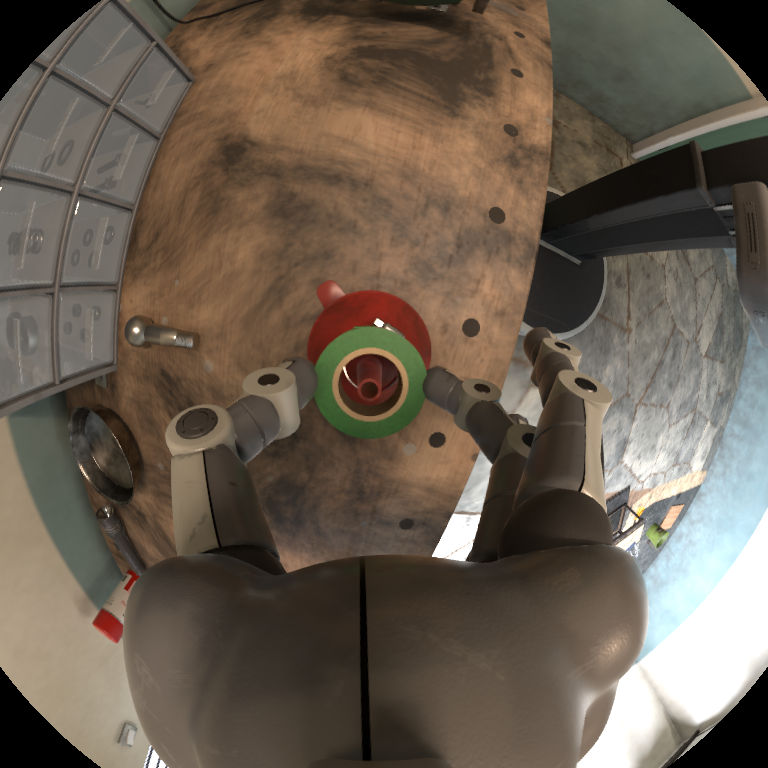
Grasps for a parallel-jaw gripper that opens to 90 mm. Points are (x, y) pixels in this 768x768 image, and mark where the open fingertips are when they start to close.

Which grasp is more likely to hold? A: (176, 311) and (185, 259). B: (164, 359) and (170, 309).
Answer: B

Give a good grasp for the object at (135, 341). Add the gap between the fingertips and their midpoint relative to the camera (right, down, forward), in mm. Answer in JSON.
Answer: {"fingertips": [[163, 355], [170, 314]], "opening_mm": 46, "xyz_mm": [-230, -52, 241]}

